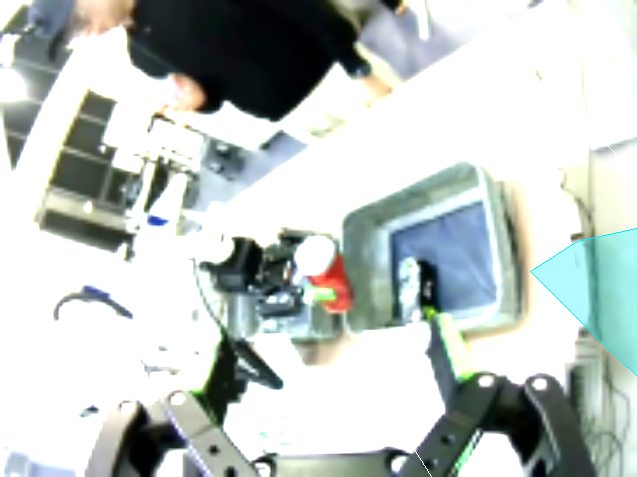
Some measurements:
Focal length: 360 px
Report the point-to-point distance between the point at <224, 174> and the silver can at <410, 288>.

Straight line: 3.75 meters.

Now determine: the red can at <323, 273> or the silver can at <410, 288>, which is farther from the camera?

The silver can, I'd say.

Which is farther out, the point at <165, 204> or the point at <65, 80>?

The point at <65, 80>.

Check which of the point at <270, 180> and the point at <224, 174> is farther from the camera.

The point at <224, 174>, I'd say.

